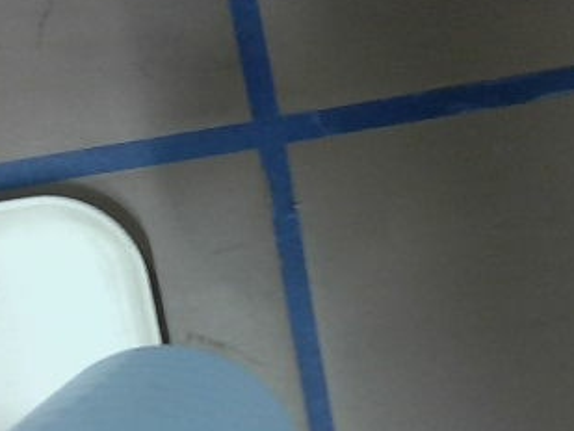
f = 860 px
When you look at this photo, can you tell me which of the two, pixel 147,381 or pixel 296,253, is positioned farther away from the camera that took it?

Pixel 296,253

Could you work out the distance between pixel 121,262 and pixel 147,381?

136 mm

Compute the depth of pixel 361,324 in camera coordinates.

302 mm

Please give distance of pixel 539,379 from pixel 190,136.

150 mm

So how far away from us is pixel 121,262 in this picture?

291 mm

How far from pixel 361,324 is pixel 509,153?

77 mm

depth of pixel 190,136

286 mm

